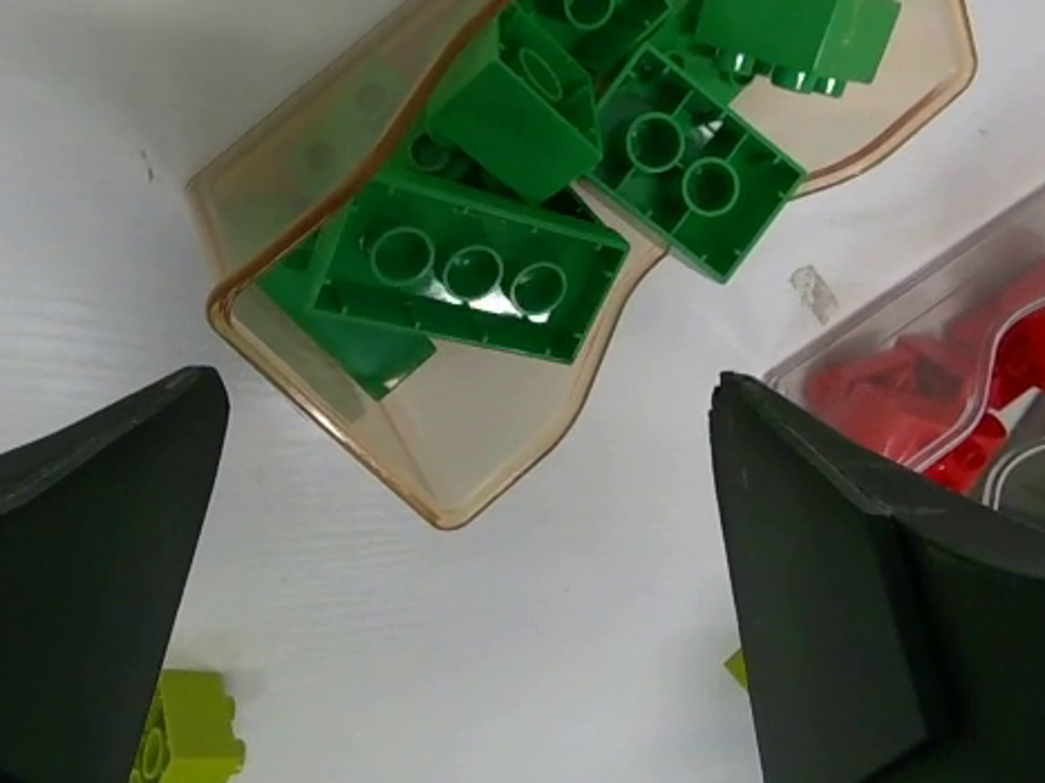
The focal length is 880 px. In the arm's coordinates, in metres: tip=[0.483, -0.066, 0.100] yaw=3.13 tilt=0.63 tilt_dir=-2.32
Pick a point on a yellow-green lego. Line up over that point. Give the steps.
Yellow-green lego: pixel (191, 755)
Spot straight below the gripper: (383, 310)
Offset right in the picture ≈ -0.052 m
Offset up in the picture ≈ -0.135 m
Picture right, in the arm's axes = (cos(yaw), sin(yaw)) = (cos(3.13), sin(3.13)) = (-1.000, 0.012)
Picture up, in the arm's axes = (-sin(yaw), cos(yaw)) = (-0.012, -1.000)
Move = offset right · picture right + offset up · picture up = -0.052 · (-1.000, 0.012) + (-0.135) · (-0.012, -1.000) = (0.054, 0.134) m
New position = tip + move = (0.483, -0.066) + (0.054, 0.134) = (0.537, 0.068) m
Distance to move = √(0.054² + 0.134²) = 0.144 m
Lined up to begin with (within 0.02 m)? 0.144 ≥ 0.02, so no
